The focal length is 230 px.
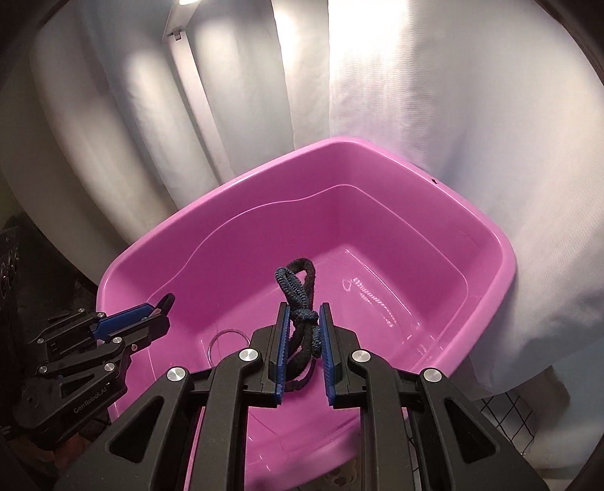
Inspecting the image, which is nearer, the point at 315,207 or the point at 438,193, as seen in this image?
the point at 438,193

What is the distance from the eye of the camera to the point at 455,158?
0.643 ft

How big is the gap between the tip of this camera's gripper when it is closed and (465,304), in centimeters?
15.3

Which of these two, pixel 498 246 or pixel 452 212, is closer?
pixel 498 246

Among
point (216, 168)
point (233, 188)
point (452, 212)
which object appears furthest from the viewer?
point (216, 168)

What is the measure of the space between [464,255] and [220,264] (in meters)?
0.280

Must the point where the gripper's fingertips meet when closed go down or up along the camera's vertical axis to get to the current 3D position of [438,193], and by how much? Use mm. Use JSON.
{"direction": "up", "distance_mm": 98}

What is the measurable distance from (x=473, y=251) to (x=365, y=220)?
0.163 m

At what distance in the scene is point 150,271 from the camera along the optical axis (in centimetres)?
22.8

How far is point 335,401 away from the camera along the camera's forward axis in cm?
6.4

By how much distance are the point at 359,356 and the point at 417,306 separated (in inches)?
10.16

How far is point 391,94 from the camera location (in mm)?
166

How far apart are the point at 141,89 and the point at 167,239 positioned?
0.238 metres

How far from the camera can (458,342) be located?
0.111 meters

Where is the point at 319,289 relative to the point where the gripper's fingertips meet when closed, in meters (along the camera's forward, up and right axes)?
(0.223, -0.013, 0.024)

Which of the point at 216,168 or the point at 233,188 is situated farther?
the point at 216,168

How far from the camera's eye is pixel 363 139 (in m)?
0.249

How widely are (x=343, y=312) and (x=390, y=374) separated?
26.3 cm

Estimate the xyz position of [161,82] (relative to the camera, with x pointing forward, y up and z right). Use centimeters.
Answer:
(23.3, 27.1, -21.9)

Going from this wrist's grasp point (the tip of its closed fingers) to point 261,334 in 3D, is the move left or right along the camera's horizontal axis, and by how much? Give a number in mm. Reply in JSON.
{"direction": "left", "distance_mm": 18}

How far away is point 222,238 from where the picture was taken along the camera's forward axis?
264 millimetres

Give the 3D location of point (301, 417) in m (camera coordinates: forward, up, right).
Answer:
(0.248, -0.205, -0.003)

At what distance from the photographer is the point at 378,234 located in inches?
12.04

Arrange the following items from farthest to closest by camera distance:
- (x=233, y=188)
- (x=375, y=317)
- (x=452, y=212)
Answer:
(x=375, y=317), (x=233, y=188), (x=452, y=212)

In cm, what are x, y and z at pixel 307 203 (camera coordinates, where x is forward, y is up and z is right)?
(30.1, 7.0, 0.5)

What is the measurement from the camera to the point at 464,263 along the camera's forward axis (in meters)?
0.192

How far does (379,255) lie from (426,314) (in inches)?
4.30
